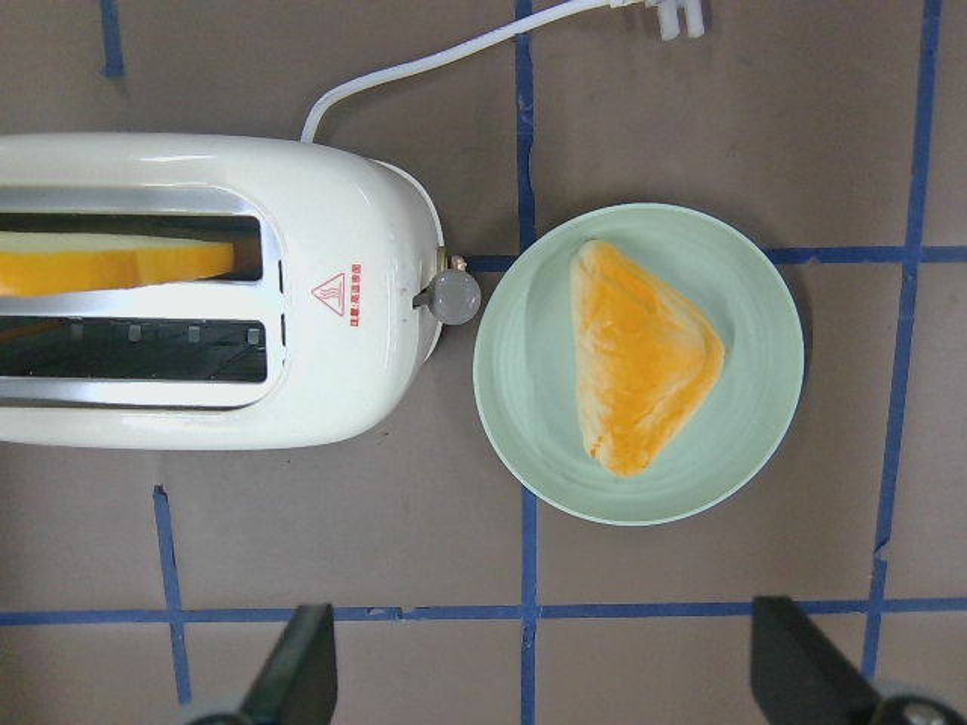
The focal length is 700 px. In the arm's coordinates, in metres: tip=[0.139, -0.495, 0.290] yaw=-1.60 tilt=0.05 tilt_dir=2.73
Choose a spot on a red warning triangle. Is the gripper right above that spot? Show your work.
Red warning triangle: at (330, 293)
Where the gripper would land: (515, 392)
Offset right in the picture ≈ -0.077 m
Offset up in the picture ≈ 0.070 m
Picture right, in the arm's axes = (cos(yaw), sin(yaw)) = (cos(-1.60), sin(-1.60)) = (-0.029, -1.000)
Picture up, in the arm's axes = (-sin(yaw), cos(yaw)) = (1.000, -0.029)
Move = offset right · picture right + offset up · picture up = -0.077 · (-0.029, -1.000) + 0.070 · (1.000, -0.029) = (0.072, 0.075) m
Target = tip + move = (0.139, -0.495) + (0.072, 0.075) = (0.211, -0.420) m
Length of the move = √(0.072² + 0.075²) = 0.104 m
Lined up (within 0.02 m)? 0.104 ≥ 0.02, so no
